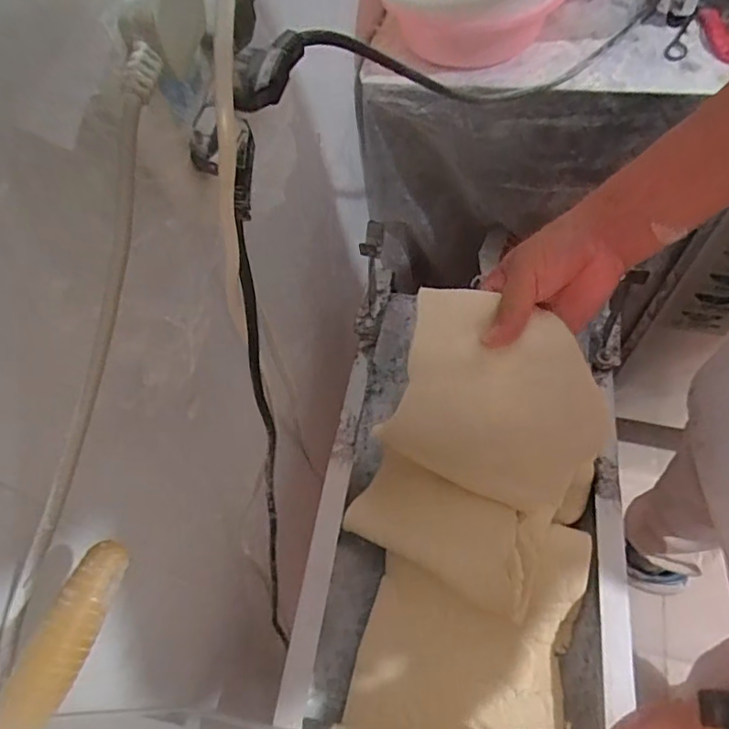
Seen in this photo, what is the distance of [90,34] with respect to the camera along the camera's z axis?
7.76 inches

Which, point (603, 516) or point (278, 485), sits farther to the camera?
point (278, 485)

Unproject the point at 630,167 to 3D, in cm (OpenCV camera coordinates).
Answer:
(20.8, -15.4, 42.9)

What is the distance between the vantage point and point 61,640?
0.792 feet

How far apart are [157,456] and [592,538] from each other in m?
0.489

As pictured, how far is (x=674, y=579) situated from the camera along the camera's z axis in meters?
1.073

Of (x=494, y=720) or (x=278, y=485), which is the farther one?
(x=278, y=485)

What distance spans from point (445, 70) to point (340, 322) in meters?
0.379

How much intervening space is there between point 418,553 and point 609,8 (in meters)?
0.754

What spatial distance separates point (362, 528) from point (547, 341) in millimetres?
333

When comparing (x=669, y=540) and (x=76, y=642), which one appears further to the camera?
(x=669, y=540)

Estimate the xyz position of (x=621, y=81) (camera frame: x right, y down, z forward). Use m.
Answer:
(0.334, -0.368, 0.714)

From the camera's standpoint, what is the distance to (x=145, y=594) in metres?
0.442

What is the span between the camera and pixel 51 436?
286mm

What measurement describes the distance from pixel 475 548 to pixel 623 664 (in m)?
0.177

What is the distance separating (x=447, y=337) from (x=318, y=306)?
335mm

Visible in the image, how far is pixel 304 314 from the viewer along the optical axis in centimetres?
70.6

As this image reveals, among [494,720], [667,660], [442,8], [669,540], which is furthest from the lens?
[667,660]

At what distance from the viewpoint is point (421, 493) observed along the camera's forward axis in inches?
25.17

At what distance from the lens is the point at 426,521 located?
63.0 centimetres

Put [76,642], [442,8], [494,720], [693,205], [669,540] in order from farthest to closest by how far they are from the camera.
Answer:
[669,540] > [442,8] > [494,720] > [693,205] > [76,642]

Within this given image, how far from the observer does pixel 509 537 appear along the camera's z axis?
0.624m

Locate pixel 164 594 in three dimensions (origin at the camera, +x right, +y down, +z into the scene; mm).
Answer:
(-172, 198, 472)
